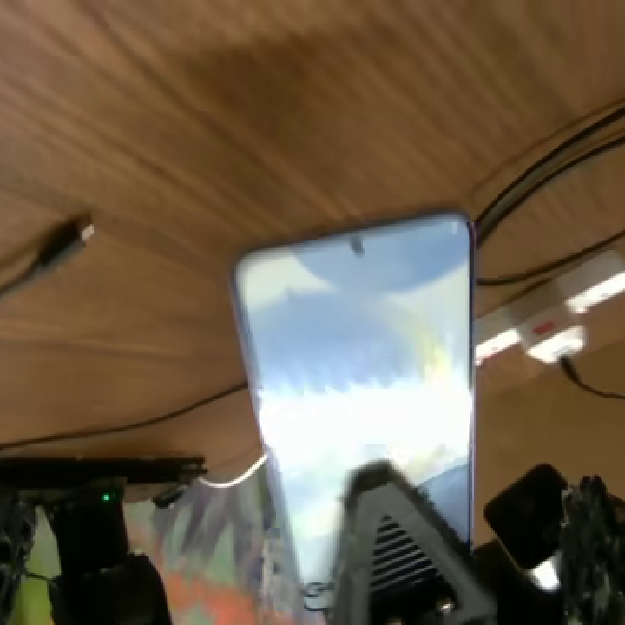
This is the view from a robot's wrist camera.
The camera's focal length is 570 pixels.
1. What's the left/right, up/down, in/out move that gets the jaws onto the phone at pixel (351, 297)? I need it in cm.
1.4 cm right, 0.2 cm up and 8.4 cm forward, gripper frame.
